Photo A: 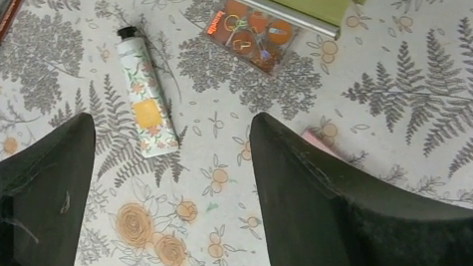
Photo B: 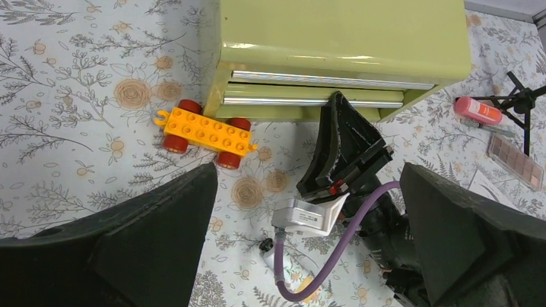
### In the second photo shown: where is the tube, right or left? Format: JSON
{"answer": "right"}

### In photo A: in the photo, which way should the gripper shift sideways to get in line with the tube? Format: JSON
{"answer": "left"}

